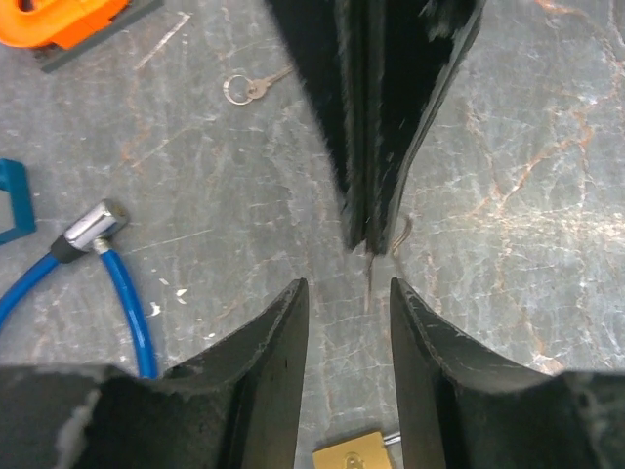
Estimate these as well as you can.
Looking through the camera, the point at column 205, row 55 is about 0.369 m away.
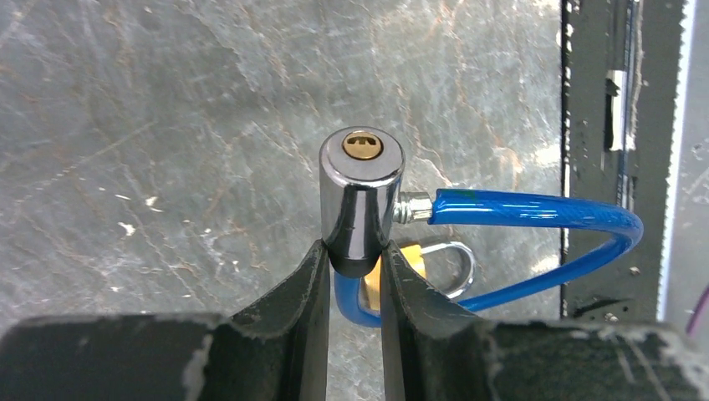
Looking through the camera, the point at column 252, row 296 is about 0.281 m away.
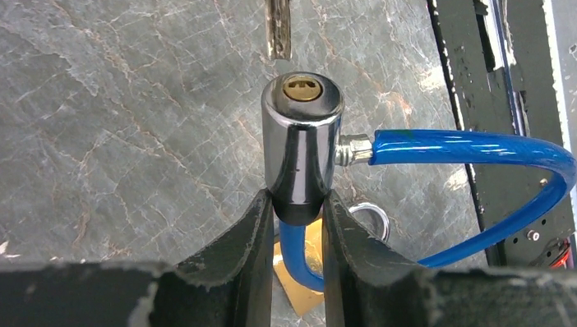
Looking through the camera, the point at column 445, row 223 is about 0.320 m away.
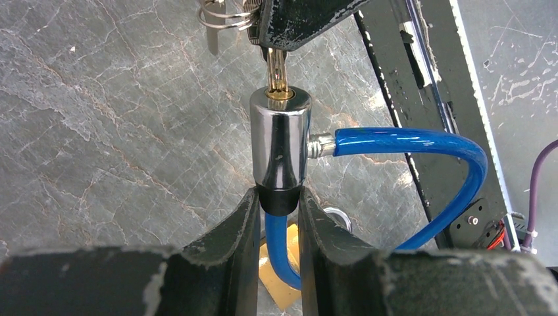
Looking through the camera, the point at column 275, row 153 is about 0.111 m away.
